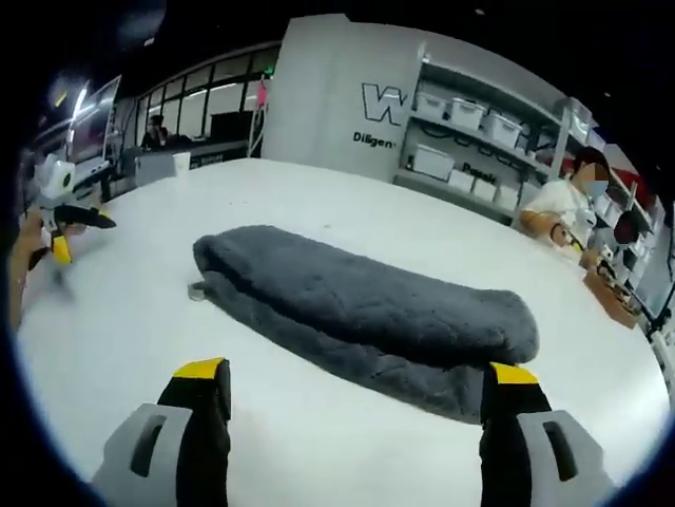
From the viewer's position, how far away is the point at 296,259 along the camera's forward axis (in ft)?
0.72

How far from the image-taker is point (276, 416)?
12.6cm

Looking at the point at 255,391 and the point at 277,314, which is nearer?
the point at 255,391

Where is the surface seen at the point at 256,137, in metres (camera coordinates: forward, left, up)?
(2.132, 1.070, 1.459)

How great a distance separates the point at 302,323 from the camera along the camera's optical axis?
180mm

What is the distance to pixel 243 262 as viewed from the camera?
0.19 metres

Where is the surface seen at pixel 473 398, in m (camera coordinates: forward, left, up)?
(0.140, -0.103, -0.112)

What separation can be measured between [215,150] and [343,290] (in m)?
2.43

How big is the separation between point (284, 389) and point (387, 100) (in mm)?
2620

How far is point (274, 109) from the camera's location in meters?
2.05

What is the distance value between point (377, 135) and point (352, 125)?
0.977 feet

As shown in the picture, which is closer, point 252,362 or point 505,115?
point 252,362

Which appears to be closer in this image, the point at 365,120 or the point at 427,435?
the point at 427,435

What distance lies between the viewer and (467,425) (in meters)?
0.13

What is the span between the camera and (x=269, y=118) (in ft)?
6.93

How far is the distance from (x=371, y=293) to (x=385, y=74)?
8.647ft

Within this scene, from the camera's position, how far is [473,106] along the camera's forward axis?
1.26 metres

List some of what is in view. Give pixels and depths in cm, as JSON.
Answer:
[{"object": "grey towel", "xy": [370, 311], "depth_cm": 17.8}]
